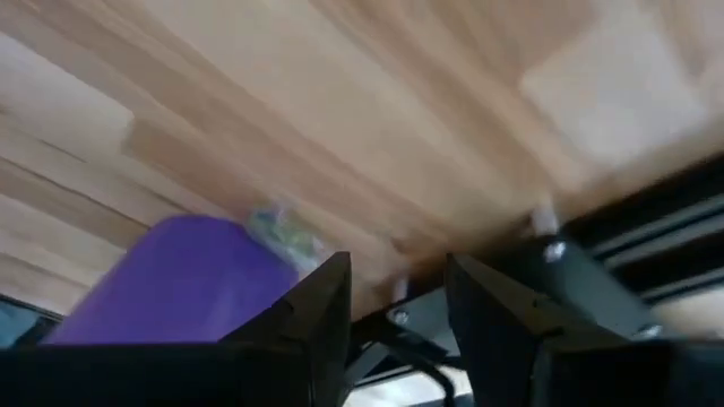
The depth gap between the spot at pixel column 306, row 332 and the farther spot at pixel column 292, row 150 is 12.2 cm.
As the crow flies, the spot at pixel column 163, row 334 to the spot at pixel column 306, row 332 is 14.4 cm.
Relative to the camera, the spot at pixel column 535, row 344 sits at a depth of 5.9 cm.
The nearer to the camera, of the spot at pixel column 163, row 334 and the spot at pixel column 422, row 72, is the spot at pixel column 422, row 72.
